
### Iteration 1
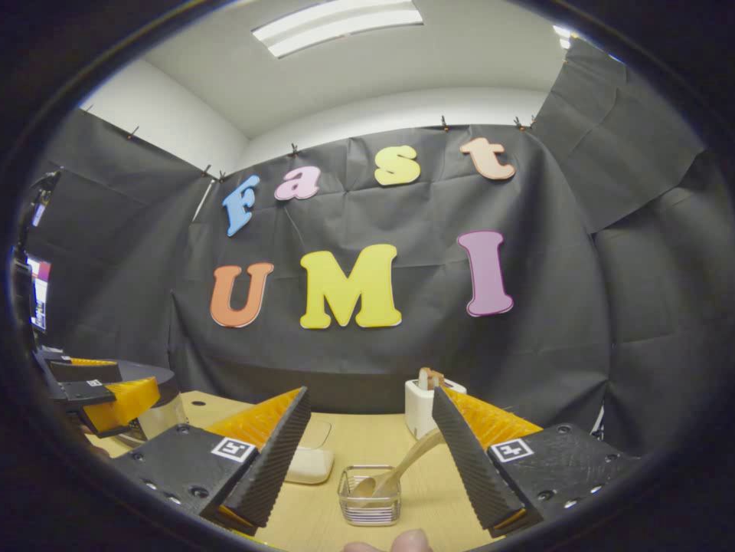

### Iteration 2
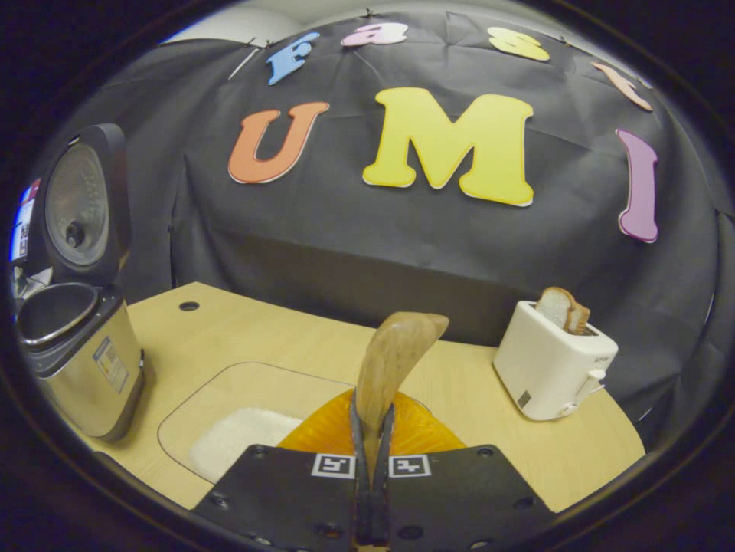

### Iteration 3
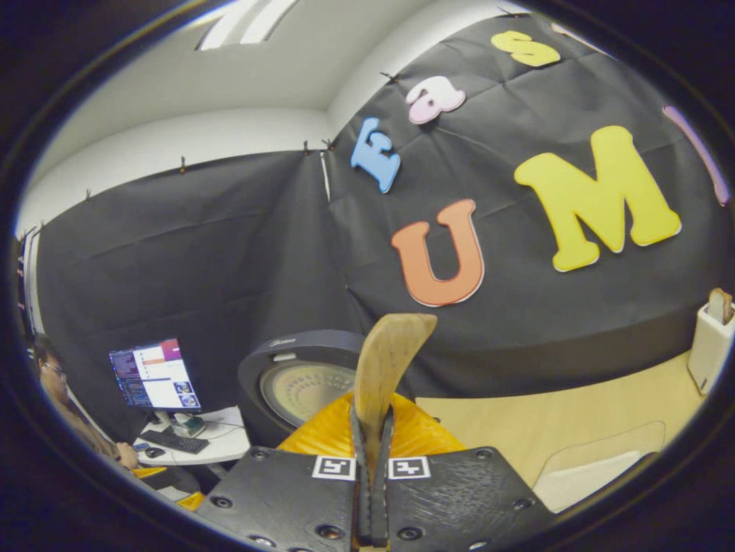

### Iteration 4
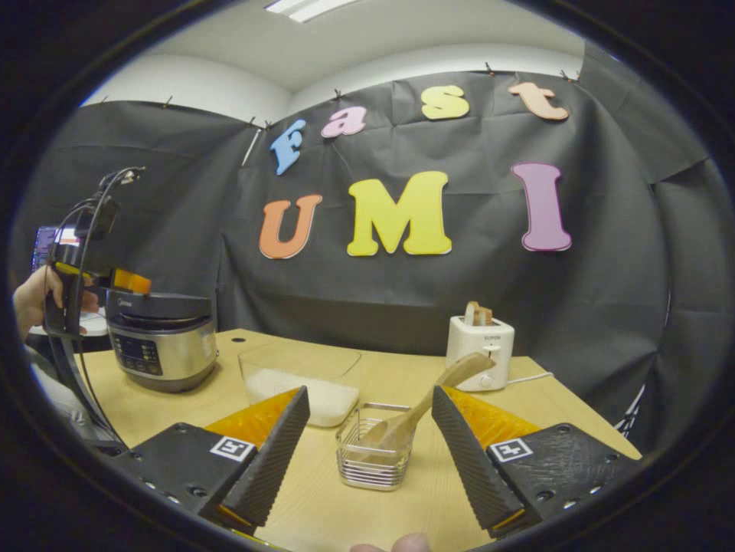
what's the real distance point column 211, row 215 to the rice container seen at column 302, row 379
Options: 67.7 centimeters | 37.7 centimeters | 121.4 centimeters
121.4 centimeters
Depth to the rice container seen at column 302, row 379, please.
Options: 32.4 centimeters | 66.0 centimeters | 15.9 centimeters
32.4 centimeters
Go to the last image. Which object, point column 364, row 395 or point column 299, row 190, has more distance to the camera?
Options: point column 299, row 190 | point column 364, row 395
point column 299, row 190
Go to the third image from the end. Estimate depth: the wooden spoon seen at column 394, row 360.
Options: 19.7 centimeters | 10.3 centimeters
10.3 centimeters
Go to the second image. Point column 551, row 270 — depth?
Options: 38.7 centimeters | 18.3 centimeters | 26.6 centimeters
38.7 centimeters
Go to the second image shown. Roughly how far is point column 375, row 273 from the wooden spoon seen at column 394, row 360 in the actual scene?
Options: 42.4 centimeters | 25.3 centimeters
42.4 centimeters
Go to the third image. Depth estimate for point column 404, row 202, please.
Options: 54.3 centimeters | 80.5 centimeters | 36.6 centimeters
80.5 centimeters
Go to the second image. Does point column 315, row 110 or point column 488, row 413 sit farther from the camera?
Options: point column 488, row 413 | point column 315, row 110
point column 315, row 110
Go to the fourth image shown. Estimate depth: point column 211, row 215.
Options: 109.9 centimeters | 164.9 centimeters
109.9 centimeters
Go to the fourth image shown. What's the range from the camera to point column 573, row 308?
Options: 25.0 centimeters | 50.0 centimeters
50.0 centimeters
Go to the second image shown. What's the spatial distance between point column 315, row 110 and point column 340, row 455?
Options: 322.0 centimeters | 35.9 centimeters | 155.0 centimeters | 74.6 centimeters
74.6 centimeters
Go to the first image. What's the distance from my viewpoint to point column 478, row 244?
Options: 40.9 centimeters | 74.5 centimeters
74.5 centimeters
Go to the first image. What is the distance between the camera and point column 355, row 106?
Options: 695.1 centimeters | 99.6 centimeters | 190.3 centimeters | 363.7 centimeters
190.3 centimeters
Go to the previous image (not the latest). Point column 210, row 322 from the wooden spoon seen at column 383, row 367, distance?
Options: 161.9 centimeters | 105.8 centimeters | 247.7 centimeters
105.8 centimeters
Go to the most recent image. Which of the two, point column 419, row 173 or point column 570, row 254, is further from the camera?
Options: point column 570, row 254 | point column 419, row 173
point column 419, row 173
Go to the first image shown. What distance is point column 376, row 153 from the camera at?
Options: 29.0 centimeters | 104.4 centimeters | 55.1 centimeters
104.4 centimeters
